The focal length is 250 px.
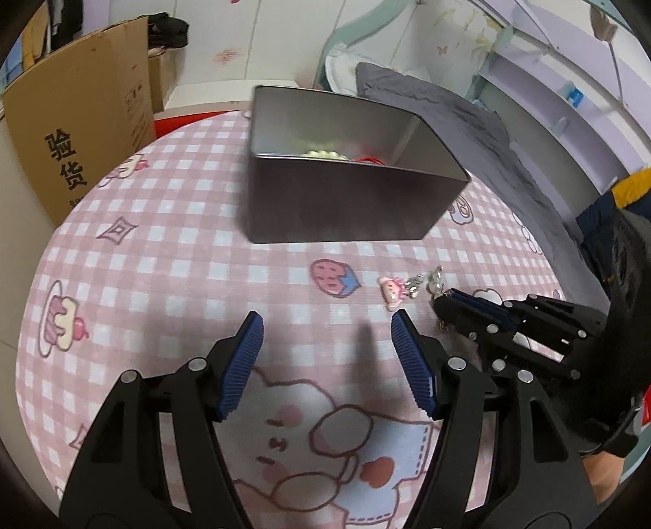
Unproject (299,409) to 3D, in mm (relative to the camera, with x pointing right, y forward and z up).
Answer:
(-14, 107, -80)

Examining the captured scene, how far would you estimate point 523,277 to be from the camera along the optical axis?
0.21m

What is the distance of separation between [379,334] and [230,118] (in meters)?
0.25

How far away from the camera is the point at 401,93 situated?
95.7 centimetres

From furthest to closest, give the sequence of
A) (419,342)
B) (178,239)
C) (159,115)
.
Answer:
1. (159,115)
2. (178,239)
3. (419,342)

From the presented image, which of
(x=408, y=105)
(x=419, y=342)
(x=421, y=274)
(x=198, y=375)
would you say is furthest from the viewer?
(x=408, y=105)

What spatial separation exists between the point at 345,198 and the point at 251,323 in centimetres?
8.1

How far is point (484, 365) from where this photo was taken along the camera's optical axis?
10.1cm

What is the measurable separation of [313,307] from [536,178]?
5.523ft

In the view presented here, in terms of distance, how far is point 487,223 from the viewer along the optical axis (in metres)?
0.24

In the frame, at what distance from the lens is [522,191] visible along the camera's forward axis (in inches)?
31.81

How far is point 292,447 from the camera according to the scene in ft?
0.31

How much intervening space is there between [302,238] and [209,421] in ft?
0.40

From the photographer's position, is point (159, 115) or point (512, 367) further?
point (159, 115)

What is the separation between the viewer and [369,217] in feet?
0.51

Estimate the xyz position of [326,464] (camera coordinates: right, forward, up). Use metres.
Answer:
(-0.001, 0.092, -0.107)

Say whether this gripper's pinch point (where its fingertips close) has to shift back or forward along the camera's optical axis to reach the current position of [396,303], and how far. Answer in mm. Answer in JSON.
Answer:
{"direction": "forward", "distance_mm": 23}

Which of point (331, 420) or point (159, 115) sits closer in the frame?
point (331, 420)

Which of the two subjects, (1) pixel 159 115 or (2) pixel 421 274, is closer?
(2) pixel 421 274

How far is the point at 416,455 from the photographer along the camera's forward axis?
0.10 metres

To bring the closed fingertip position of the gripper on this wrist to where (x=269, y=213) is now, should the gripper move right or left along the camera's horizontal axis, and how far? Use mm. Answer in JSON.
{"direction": "left", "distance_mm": 31}

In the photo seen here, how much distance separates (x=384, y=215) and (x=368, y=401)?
0.368 feet

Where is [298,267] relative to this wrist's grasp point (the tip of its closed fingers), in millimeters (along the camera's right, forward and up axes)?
(-18, 23, 24)

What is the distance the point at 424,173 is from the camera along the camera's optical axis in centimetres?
13.0

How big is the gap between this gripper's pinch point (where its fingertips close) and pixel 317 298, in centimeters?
1.7

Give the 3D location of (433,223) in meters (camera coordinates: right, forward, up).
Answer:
(0.080, 0.178, 0.021)

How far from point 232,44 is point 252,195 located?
1235 millimetres
